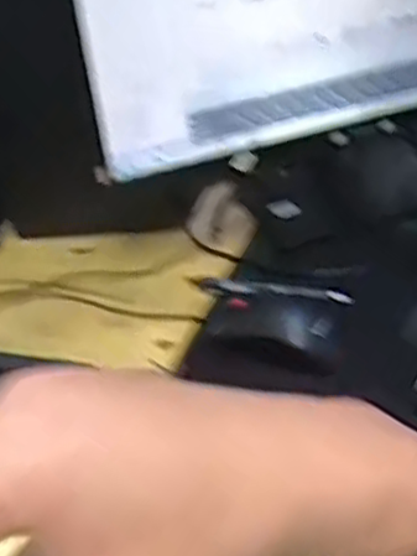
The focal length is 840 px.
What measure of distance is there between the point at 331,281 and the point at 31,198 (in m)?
0.305

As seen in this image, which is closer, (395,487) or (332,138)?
(395,487)

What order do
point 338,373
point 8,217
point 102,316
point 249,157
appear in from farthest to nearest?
1. point 8,217
2. point 249,157
3. point 102,316
4. point 338,373

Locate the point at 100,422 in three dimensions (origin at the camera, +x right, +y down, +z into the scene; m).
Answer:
(-0.026, 0.035, 0.210)

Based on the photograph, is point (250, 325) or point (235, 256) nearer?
point (250, 325)

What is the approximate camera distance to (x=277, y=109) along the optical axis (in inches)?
29.77

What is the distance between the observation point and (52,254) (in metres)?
0.829

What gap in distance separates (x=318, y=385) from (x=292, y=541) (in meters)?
0.412

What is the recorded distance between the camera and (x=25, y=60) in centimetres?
70.3

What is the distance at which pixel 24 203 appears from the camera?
842 millimetres

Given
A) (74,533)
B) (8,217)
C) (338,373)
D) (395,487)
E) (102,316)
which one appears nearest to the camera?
(74,533)

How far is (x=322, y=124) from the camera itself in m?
0.779

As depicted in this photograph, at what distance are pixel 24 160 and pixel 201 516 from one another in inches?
24.79

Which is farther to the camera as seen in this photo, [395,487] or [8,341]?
[8,341]

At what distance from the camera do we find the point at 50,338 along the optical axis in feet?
2.269

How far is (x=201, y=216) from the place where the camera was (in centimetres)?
81.3

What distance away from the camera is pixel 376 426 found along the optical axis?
24.1cm

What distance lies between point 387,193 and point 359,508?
646 mm

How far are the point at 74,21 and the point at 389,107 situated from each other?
12.33 inches

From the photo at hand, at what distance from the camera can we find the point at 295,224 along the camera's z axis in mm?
812

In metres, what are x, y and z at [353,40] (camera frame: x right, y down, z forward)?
(0.135, -0.222, 0.767)

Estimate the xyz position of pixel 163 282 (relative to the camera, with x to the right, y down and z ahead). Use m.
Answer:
(-0.038, 0.004, 0.738)
